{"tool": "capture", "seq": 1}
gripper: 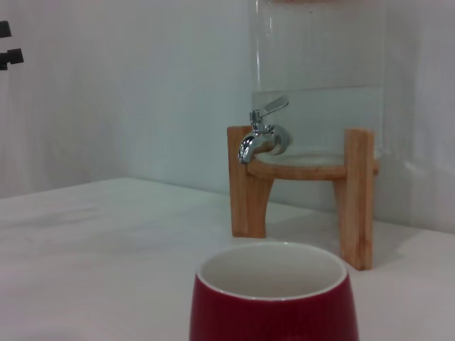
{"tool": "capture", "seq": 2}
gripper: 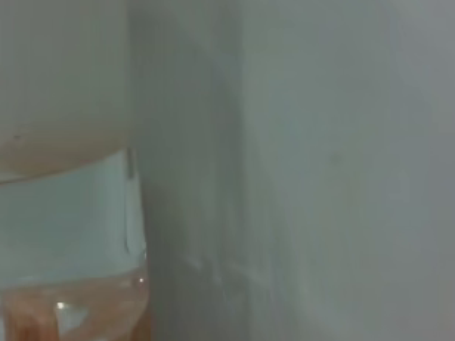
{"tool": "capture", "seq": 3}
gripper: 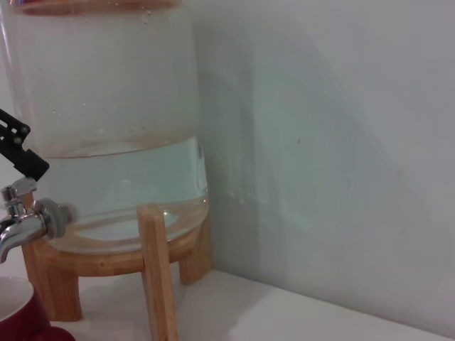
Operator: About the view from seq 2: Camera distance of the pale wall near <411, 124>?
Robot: Roughly 0.405 meters.
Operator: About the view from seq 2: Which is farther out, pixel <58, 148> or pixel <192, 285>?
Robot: Probably pixel <192, 285>.
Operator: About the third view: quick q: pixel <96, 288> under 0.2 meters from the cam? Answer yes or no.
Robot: No
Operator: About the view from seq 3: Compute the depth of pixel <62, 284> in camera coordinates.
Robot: About 0.427 meters.
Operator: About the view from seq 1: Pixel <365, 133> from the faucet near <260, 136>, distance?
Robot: Straight line: 0.104 meters.
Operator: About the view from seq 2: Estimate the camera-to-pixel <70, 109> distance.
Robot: The depth is 0.358 meters.
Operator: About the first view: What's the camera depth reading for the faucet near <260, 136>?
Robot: Roughly 0.450 meters.
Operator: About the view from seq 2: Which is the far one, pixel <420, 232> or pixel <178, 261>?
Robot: Looks like pixel <178, 261>.
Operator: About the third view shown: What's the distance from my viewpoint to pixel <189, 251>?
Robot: Somewhere near 0.357 meters.
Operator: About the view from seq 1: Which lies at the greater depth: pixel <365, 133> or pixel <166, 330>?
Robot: Pixel <365, 133>, by depth.
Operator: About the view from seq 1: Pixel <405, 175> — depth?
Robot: About 0.575 meters.
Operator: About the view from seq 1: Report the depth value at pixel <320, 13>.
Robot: It's roughly 0.443 meters from the lens.
